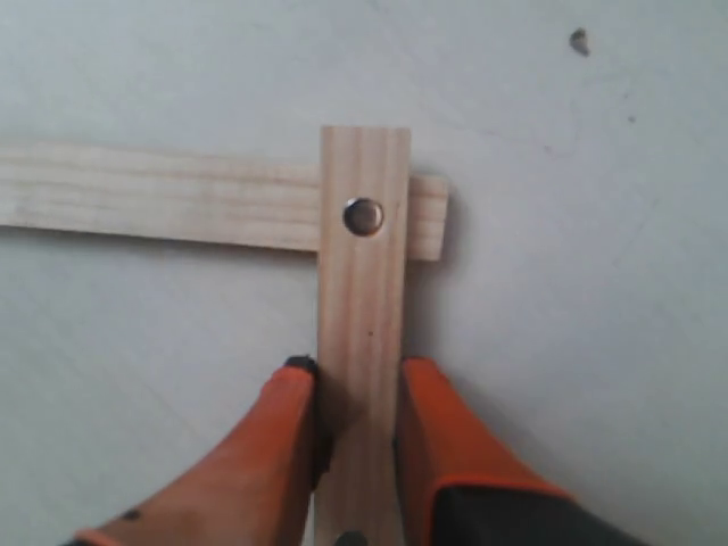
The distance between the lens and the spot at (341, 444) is 8cm.
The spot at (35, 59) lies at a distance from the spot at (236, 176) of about 6cm.
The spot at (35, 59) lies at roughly 13cm from the camera.
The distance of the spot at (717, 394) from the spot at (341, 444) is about 11cm.
